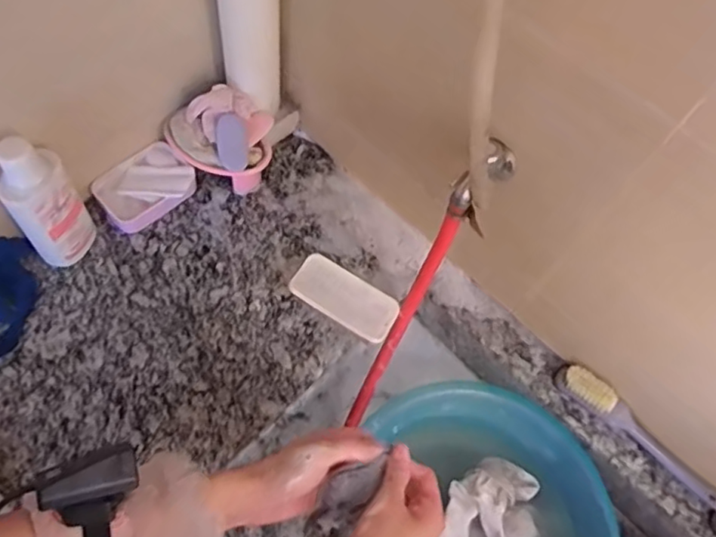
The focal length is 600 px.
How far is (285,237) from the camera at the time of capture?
85.1 cm

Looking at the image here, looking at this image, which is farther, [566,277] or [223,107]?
[223,107]

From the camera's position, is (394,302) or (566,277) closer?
(566,277)

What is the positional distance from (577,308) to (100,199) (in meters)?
0.65

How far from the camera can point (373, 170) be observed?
89.5cm

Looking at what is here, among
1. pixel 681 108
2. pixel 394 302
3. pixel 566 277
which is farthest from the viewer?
pixel 394 302

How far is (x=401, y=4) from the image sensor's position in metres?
0.71

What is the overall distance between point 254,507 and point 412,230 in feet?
1.57

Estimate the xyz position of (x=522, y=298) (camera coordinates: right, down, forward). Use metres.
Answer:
(0.209, 0.038, 0.786)

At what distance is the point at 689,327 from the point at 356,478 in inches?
15.45

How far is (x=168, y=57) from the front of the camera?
730 millimetres

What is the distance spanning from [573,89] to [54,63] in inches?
20.98

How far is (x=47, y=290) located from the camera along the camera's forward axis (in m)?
0.77

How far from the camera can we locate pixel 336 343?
794 mm

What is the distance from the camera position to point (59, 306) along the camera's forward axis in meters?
0.77

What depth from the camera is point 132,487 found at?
0.46 meters

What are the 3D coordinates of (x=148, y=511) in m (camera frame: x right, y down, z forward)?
(-0.164, 0.189, 0.474)

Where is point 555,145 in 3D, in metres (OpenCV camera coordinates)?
(0.193, -0.121, 0.594)

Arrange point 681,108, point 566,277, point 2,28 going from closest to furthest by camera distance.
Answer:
point 681,108 < point 2,28 < point 566,277

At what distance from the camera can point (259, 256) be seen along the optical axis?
0.83 metres

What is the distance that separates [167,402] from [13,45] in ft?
1.42

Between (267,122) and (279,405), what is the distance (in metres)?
0.39

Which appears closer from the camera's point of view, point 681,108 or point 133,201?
point 681,108
